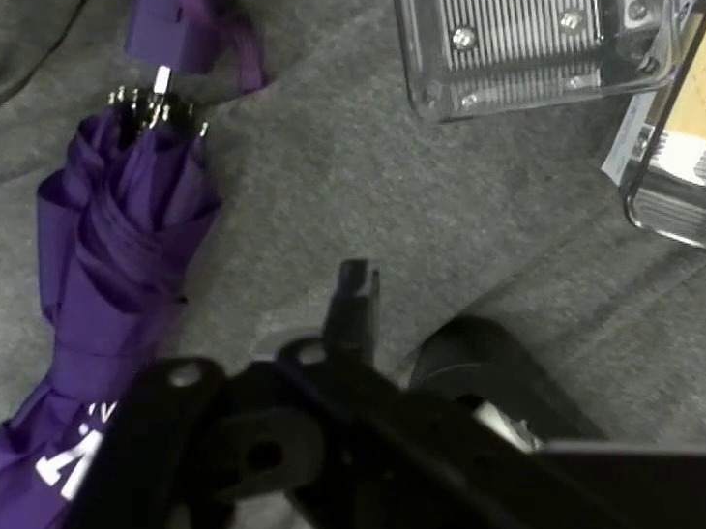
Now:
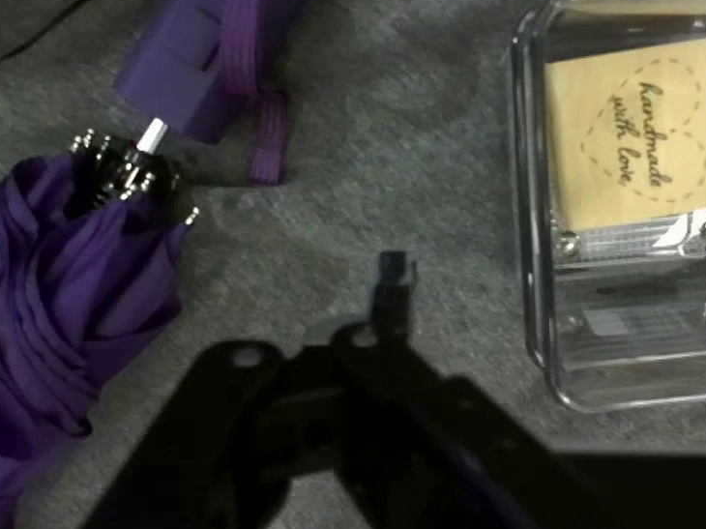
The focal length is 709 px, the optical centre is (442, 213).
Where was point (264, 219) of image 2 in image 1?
[261, 118]
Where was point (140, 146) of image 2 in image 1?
[156, 89]
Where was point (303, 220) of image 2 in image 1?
[291, 117]
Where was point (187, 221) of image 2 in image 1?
[201, 134]
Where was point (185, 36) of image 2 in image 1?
[158, 0]
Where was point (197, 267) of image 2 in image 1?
[226, 169]
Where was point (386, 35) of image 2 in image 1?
out of view
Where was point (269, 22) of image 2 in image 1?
out of view
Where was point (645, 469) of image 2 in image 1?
on the gripper
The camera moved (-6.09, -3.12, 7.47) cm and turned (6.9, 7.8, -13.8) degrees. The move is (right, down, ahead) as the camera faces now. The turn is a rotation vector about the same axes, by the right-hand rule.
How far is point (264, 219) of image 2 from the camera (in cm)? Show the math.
In image 1: (261, 118)
Lens distortion: small
With the camera's turn undone = (261, 118) rotated by (-6.9, -7.8, 13.8) degrees = (177, 148)
Disparity in x = 177 − 264 = -87 px
Pixels from centre = 177 − 442 = -265 px
Depth = (focal length × move right − pixels from centre × move ahead) ÷ disparity = (709 × (-6.09) − (-265) × 7.47) ÷ (-87) = (-4317.81 − (-1979.55)) ÷ (-87) = -2338.26 ÷ (-87) = 26.9 cm
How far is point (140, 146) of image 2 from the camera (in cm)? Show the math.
In image 1: (156, 89)
Lens distortion: small
With the camera's turn undone = (156, 89) rotated by (-6.9, -7.8, 13.8) degrees = (75, 91)
Disparity in x = 75 − 140 = -65 px
Pixels from centre = 75 − 442 = -367 px
Depth = (focal length × move right − pixels from centre × move ahead) ÷ disparity = (709 × (-6.09) − (-367) × 7.47) ÷ (-65) = (-4317.81 − (-2741.49)) ÷ (-65) = -1576.32 ÷ (-65) = 24.3 cm
